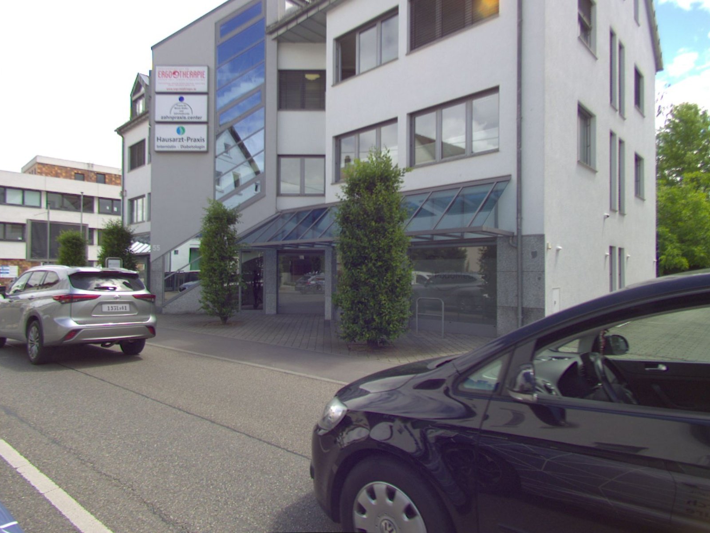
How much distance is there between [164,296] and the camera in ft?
25.9

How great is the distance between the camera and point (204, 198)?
53.5ft

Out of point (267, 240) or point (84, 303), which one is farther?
point (267, 240)

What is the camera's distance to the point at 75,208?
5262 centimetres

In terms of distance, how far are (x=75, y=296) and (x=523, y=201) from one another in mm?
9255

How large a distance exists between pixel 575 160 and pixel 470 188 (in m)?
2.81

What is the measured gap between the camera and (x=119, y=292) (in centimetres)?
711

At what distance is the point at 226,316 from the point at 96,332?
649cm

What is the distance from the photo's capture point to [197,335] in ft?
37.0

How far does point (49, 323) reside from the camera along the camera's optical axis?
686 cm

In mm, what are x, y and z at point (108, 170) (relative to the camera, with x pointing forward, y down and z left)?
(52876, -11572, 30532)

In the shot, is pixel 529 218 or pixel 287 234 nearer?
pixel 529 218

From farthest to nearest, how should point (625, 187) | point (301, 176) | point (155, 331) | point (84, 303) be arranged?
point (301, 176), point (625, 187), point (155, 331), point (84, 303)

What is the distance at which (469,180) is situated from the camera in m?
11.4

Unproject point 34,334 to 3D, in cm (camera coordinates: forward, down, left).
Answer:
(725, 113, 551)

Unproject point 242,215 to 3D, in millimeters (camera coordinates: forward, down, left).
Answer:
(16359, -1856, 4214)

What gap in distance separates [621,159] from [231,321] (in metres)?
14.3

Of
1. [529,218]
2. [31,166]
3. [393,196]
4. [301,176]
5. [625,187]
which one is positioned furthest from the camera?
[31,166]

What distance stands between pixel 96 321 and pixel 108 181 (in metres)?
54.3

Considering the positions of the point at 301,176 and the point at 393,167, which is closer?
the point at 393,167

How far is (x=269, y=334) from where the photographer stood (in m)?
11.4

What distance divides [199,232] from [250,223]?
3.33 metres

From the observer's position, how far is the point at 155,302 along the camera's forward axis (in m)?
7.71
